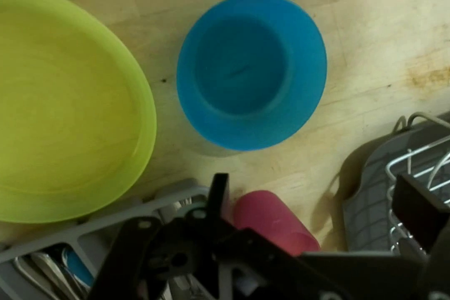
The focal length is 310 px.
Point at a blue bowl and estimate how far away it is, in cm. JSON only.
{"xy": [251, 75], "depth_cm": 27.9}
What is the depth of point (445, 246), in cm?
9.0
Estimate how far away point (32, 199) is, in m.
0.269
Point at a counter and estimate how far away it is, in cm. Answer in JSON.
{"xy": [379, 49], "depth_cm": 30.5}
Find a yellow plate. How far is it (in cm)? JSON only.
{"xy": [53, 110], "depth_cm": 24.6}
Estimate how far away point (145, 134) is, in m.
0.265
